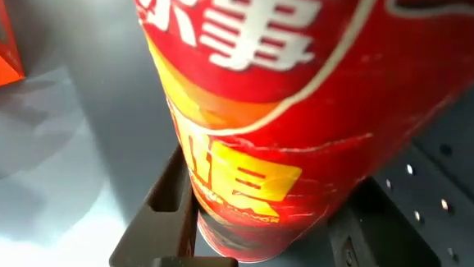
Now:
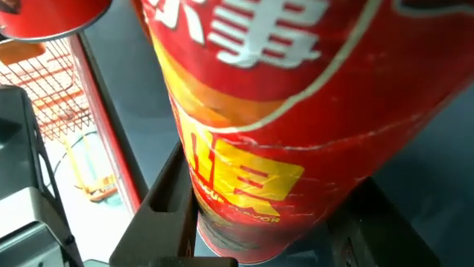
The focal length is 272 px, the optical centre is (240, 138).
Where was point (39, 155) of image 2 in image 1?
out of view
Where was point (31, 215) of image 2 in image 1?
out of view
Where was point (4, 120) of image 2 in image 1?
out of view
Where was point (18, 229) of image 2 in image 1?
out of view
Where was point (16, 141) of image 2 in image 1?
out of view
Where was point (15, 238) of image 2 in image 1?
out of view
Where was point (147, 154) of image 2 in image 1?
out of view
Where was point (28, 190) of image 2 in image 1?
out of view
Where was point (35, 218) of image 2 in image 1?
out of view
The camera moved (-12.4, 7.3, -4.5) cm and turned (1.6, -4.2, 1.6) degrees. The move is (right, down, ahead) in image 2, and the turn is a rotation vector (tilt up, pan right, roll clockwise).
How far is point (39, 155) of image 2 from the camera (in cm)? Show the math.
Same point in image 1: out of view, so can't triangulate
Estimated depth ≈ 39.8 cm
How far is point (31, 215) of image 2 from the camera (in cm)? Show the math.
Same point in image 1: out of view, so can't triangulate
Estimated depth ≈ 32.8 cm
